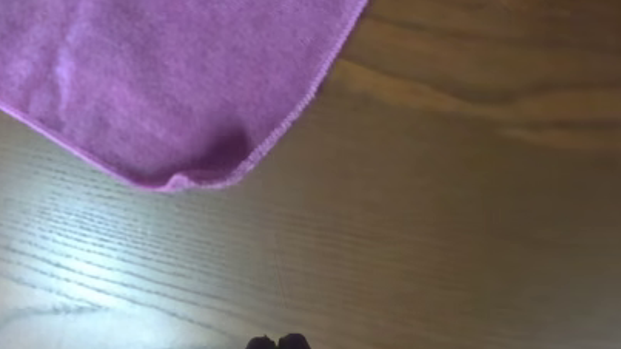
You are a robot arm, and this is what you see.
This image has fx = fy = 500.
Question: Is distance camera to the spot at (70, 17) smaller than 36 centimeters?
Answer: yep

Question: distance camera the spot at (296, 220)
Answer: 32.7 centimeters

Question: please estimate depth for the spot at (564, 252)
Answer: 34.1 centimeters

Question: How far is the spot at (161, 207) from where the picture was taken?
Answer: 32.0 centimeters

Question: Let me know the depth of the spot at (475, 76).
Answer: 31.4 centimeters

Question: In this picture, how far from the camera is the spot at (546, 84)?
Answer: 31.7 centimeters

